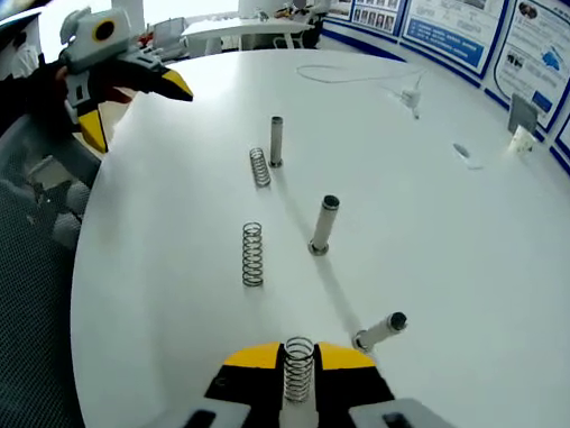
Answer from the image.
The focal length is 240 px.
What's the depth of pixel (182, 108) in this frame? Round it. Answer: 37 cm.
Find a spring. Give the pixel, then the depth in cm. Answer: (297, 369), 11 cm
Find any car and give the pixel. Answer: No car in this image.
